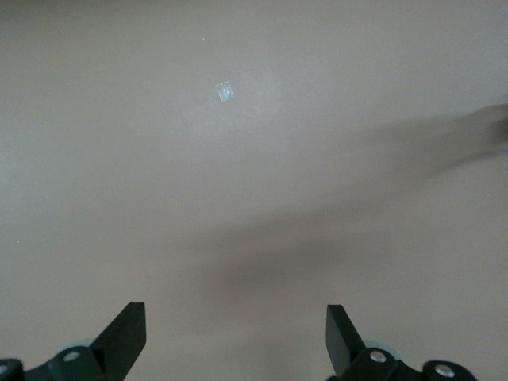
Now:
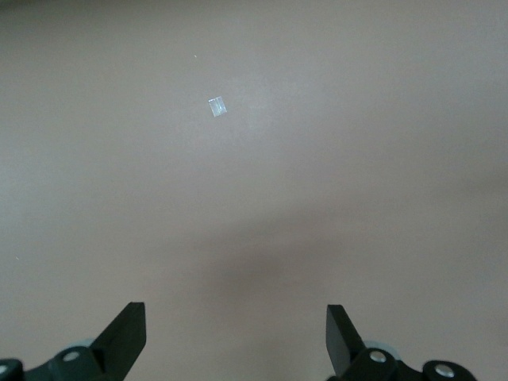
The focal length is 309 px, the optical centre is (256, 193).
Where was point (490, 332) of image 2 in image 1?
[496, 327]
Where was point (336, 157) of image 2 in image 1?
[344, 146]
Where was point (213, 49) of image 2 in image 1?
[221, 32]
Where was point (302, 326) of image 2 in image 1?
[305, 317]
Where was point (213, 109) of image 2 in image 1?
[220, 93]
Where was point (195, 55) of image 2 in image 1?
[203, 39]
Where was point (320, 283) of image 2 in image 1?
[324, 274]
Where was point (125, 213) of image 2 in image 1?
[129, 199]
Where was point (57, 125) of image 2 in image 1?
[61, 107]
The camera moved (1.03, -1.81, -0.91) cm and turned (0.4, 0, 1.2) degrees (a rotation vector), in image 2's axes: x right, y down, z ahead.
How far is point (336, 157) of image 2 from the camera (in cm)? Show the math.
In image 1: (344, 146)
Lens distortion: small
With the camera's turn undone = (344, 146) rotated by (-0.4, 0, -1.2) degrees = (343, 146)
Parallax in y = 146 - 157 = -11 px
Pixels from centre = 146 - 193 = -47 px
Depth = (focal length × move down - pixels from centre × move ahead) / parallax = (309 × (-1.81) - (-47) × (-0.91)) / (-11) = (-559.29 - 42.77) / (-11) = -602.06 / (-11) = 54.7 cm
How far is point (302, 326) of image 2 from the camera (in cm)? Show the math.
In image 1: (305, 317)
Lens distortion: small
With the camera's turn undone = (305, 317) rotated by (-0.4, 0, -1.2) degrees = (308, 318)
Parallax in y = 318 - 326 = -8 px, too small to triangulate
Estimated depth ≈ 60.5 cm
